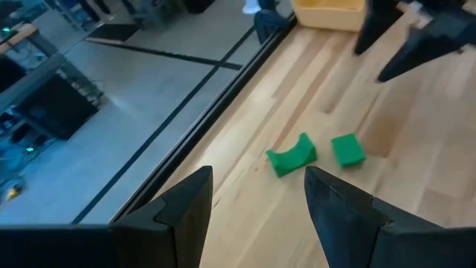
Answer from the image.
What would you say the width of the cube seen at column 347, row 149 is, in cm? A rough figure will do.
approximately 3 cm
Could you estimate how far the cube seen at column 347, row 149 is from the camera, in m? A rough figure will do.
approximately 0.30 m
